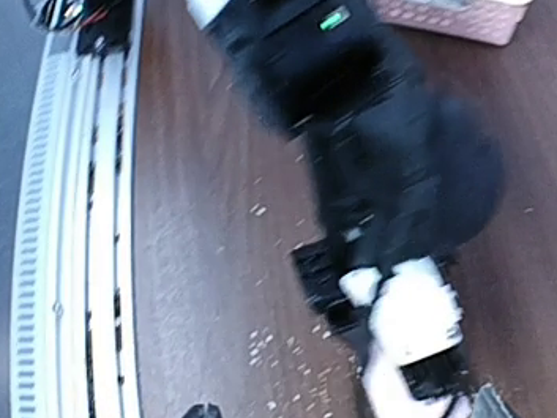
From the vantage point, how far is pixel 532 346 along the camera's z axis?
410mm

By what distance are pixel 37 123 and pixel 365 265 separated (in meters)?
0.43

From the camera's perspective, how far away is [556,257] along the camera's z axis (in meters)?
0.44

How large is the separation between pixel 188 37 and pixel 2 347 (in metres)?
0.39

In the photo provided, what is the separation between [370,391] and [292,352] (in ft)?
0.26

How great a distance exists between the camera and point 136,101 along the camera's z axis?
1.851ft

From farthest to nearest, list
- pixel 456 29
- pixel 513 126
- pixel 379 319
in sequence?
pixel 456 29 → pixel 513 126 → pixel 379 319

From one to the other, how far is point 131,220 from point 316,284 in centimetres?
23.1

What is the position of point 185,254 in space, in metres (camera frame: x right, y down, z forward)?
(-0.085, 0.042, 0.483)

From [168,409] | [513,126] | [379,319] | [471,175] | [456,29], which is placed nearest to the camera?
[471,175]

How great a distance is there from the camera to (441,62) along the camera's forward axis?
540 mm

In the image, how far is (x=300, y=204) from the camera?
1.610 ft

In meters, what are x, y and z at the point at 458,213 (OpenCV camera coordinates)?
(0.085, 0.003, 0.245)

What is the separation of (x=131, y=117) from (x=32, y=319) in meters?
0.23

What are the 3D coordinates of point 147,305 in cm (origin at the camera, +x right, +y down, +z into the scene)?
(-11.8, 8.7, 46.8)

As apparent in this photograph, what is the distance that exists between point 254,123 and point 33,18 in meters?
0.37

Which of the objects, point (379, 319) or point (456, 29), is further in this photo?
point (456, 29)

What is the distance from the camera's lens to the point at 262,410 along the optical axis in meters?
0.42

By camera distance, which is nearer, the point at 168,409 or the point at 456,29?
the point at 168,409

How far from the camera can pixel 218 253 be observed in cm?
48.1

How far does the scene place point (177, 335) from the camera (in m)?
0.45

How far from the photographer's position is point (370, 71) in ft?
0.92

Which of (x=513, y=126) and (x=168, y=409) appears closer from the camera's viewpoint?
(x=168, y=409)
